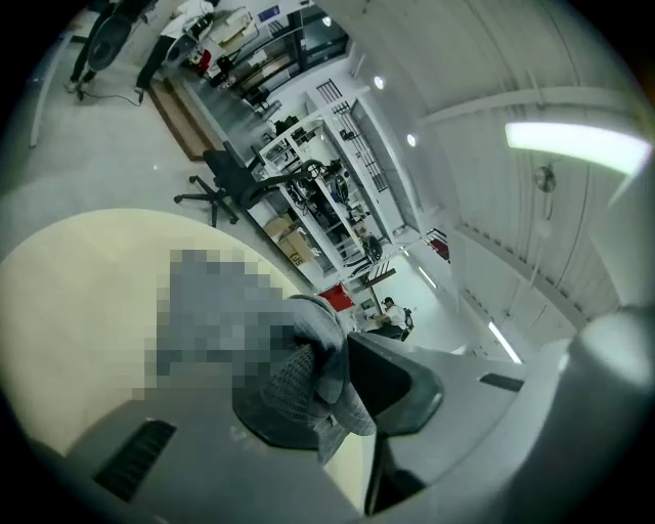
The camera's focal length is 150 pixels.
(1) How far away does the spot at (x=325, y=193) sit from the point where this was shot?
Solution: 160 cm
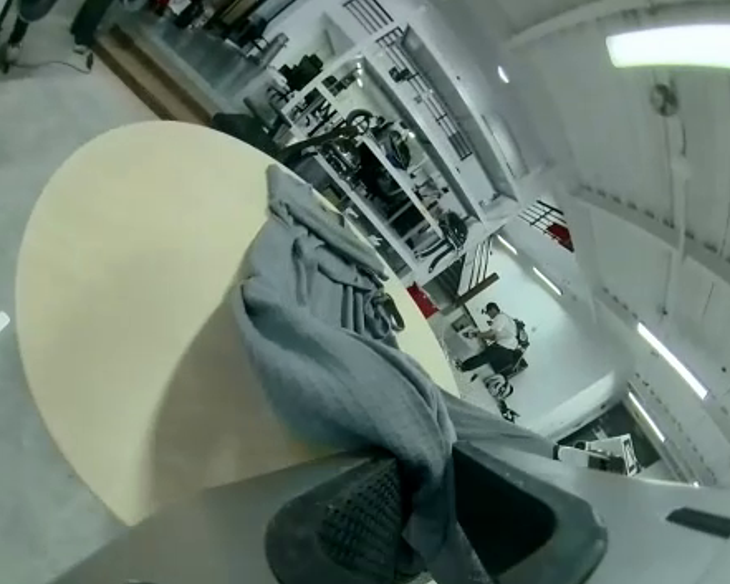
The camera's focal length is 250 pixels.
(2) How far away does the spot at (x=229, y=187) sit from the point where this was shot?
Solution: 46 cm
